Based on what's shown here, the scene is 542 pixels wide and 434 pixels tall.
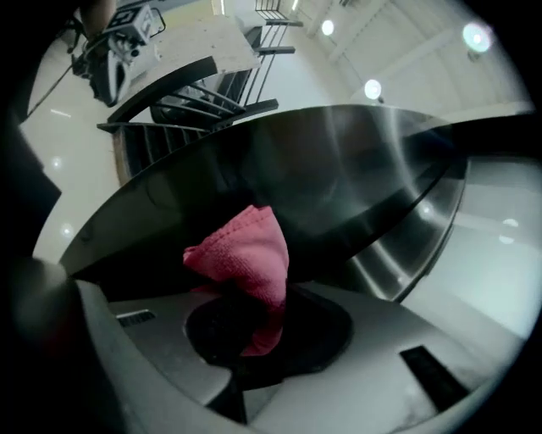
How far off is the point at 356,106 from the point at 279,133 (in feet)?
0.455

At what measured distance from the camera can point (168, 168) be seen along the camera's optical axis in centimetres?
11.2

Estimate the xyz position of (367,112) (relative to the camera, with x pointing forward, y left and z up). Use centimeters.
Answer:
(14.1, -15.2, 15.6)

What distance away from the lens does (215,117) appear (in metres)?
1.653

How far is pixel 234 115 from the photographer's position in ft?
5.734

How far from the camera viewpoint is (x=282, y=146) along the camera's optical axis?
13.2cm

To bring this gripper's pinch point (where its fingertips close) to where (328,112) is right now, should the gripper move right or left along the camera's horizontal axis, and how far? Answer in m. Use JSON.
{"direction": "right", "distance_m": 0.081}

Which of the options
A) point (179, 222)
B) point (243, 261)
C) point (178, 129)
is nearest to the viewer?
point (243, 261)

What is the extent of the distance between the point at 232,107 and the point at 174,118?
106.9 centimetres

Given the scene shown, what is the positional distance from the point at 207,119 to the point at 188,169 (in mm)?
2405

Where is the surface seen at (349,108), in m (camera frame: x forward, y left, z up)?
(0.136, -0.113, 0.147)

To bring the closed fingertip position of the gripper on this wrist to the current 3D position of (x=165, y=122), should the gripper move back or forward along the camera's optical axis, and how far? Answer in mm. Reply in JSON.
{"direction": "forward", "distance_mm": 1469}

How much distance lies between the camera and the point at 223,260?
7.6 cm

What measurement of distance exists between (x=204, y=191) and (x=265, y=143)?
0.083 meters

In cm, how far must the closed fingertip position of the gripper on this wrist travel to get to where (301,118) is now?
16.9

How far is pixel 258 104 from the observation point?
174.8cm

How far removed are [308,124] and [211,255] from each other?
0.167m

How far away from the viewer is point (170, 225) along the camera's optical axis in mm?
124

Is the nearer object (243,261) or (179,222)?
(243,261)

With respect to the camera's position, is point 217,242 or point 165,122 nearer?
point 217,242

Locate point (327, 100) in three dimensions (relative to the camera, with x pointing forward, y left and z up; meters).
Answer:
(2.220, -1.290, 2.537)

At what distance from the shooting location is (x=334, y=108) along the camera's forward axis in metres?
0.133

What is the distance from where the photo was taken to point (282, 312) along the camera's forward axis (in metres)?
0.082

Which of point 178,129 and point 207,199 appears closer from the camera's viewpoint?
point 207,199

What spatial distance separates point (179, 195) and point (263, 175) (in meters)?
0.095

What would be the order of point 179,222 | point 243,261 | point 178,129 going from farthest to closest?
point 178,129, point 179,222, point 243,261

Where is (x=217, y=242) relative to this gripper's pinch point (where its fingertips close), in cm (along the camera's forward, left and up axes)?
(-3.0, 2.7, 3.3)
